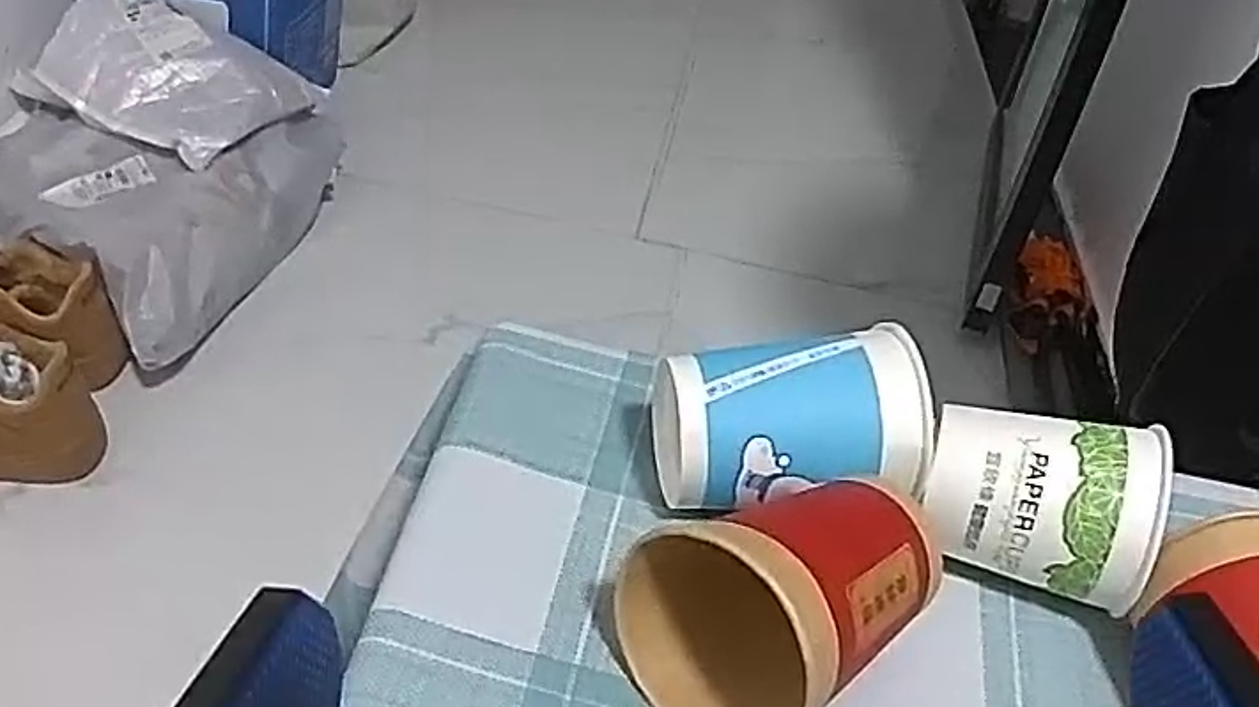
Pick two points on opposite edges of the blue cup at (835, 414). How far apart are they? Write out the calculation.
Actual span ≈ 9.0 cm
Edge pixels: (652, 433), (936, 405)
Span in the image = sqrt((936 - 652)^2 + (433 - 405)^2) = 285 px
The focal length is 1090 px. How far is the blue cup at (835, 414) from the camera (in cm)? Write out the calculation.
Depth = focal length * actual span / span in the image = 1090 * 9.0 / 285 = 34.4 cm
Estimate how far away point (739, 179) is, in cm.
136.7
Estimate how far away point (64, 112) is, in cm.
95.7
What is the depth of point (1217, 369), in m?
0.587
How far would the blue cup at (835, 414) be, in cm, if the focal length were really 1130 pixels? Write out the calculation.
Depth = focal length * actual span / span in the image = 1130 * 9.0 / 285 = 35.7 cm
